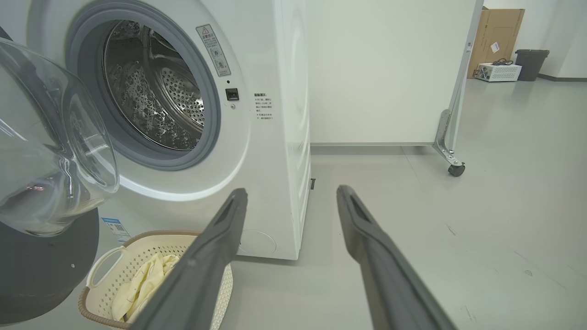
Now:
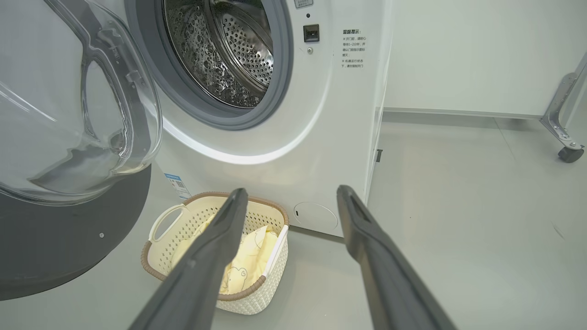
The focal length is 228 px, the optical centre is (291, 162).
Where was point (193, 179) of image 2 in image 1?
[133, 221]
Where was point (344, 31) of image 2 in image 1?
[255, 94]
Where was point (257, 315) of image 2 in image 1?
out of view
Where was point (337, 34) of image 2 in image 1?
[251, 96]
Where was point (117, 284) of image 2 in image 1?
out of view
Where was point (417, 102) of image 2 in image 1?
[340, 136]
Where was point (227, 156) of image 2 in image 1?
[168, 194]
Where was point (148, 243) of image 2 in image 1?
[86, 288]
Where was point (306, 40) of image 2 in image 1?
[229, 99]
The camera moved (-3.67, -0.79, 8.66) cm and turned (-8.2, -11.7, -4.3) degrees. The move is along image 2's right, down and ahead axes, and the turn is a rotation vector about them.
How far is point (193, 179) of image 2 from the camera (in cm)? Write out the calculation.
In image 1: (133, 221)
Lens distortion: small
Without the rotation = (133, 221) rotated by (8.2, 11.7, 4.3) degrees = (194, 174)
Disparity in y = 174 − 179 = -5 px, too small to triangulate
Estimated depth ≈ 61.8 cm
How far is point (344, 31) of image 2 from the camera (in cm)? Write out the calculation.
In image 1: (255, 94)
Lens distortion: small
Without the rotation = (255, 94) rotated by (8.2, 11.7, 4.3) degrees = (308, 56)
Disparity in x = 308 − 344 = -36 px
Pixels from centre = 308 − 291 = 17 px
Depth = (focal length × move right − pixels from centre × move ahead) / disparity = (228 × (-3.67) − 17 × 8.66) / (-36) = (-836.76 − 147.22) / (-36) = -983.98 / (-36) = 27.3 cm
